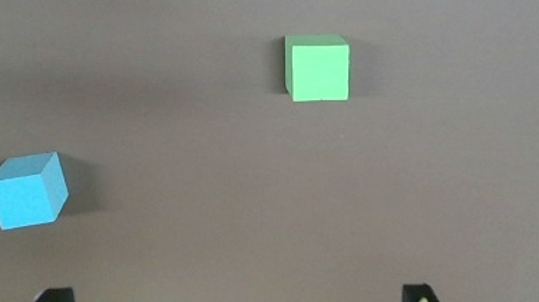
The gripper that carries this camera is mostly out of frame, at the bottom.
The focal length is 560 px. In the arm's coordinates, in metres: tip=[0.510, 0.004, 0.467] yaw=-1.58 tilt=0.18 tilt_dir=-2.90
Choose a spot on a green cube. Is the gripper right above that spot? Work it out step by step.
Green cube: pixel (317, 59)
Going straight down, the gripper lands at: (244, 24)
Error right in the image: about 0.074 m
Error up in the image: about -0.027 m
Image right, in the arm's axes = (cos(yaw), sin(yaw)) = (cos(-1.58), sin(-1.58)) = (-0.009, -1.000)
Image up, in the arm's axes = (-sin(yaw), cos(yaw)) = (1.000, -0.009)
Move = error right * image right + error up * image up = 0.074 * (-0.009, -1.000) + (-0.027) * (1.000, -0.009) = (-0.028, -0.074) m
Target = tip + move = (0.510, 0.004) + (-0.028, -0.074) = (0.482, -0.070) m
Length of the move = sqrt((-0.028)^2 + (-0.074)^2) = 0.079 m
Lined up (within 0.02 m)? 0.079 >= 0.02, so no
